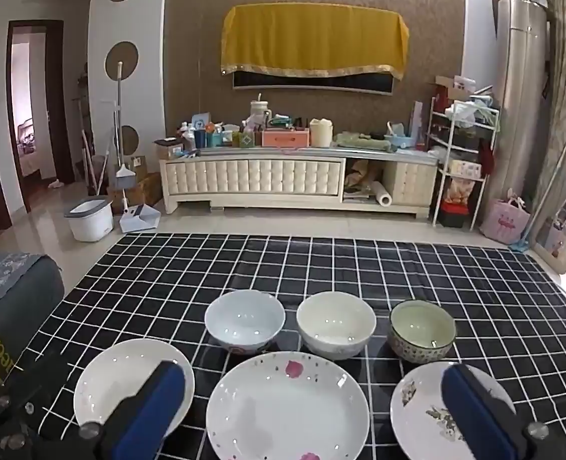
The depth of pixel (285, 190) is 71.1 inches.
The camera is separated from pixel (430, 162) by 65.2 inches.
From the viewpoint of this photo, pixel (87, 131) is 81.6 inches away.
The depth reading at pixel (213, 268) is 23.7 inches.
